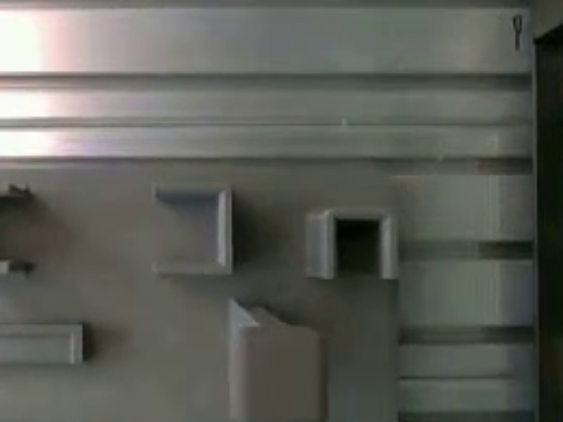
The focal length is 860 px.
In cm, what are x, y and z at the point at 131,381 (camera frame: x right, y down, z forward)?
(-6.9, 7.9, 39.0)

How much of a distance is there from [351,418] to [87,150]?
175 millimetres

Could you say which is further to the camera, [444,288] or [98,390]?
[444,288]

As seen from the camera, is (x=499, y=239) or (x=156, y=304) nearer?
(x=156, y=304)

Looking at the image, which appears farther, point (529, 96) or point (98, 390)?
point (529, 96)

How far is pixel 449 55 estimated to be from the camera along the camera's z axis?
420mm

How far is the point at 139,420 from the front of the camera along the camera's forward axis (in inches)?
15.34

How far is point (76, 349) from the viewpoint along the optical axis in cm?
37.6

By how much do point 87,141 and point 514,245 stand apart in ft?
0.68

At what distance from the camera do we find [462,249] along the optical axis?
41.8 cm

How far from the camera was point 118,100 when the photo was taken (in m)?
0.40

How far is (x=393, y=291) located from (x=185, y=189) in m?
0.11

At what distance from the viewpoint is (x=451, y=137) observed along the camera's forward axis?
0.42m

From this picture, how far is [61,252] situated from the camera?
15.33 inches

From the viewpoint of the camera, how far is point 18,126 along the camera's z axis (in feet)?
1.30

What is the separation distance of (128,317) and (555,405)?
19.7 cm

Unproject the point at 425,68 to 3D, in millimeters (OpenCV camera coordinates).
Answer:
(67, -68, 418)

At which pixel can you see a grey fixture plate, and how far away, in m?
(143, 386), 0.391 m
